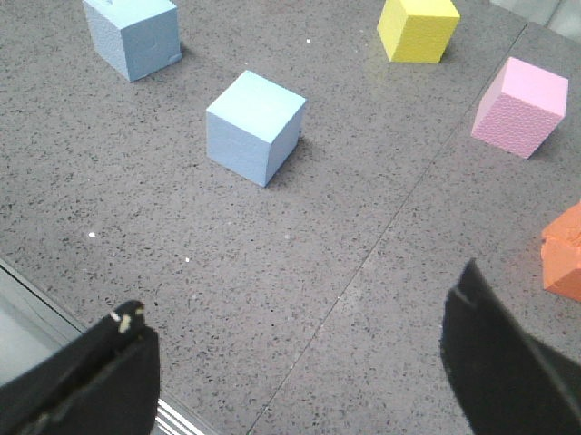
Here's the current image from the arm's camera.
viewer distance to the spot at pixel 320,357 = 31.1 centimeters
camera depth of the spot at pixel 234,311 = 32.0 centimeters
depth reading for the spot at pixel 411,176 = 41.8 centimeters
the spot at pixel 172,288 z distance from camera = 32.4 centimeters
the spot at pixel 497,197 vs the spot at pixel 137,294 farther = The spot at pixel 497,197
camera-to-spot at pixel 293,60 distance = 49.0 centimeters
